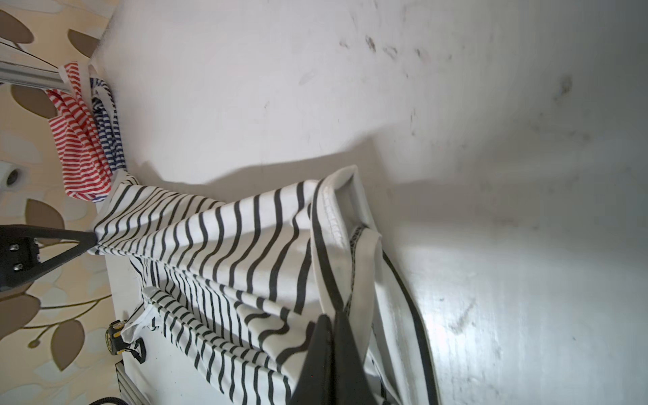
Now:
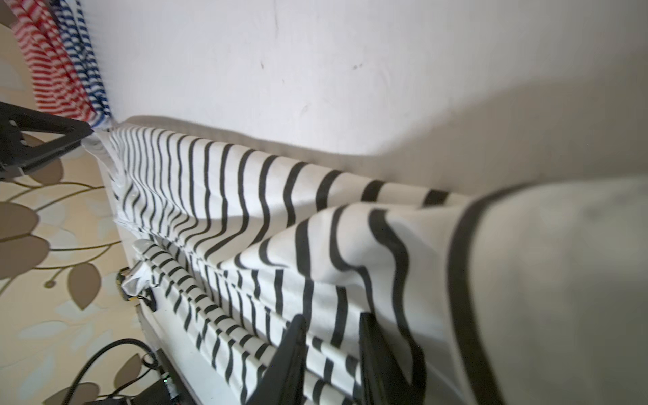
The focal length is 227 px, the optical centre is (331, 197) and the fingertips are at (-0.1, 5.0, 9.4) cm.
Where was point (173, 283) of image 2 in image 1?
[177, 318]
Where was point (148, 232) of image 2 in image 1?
[151, 280]
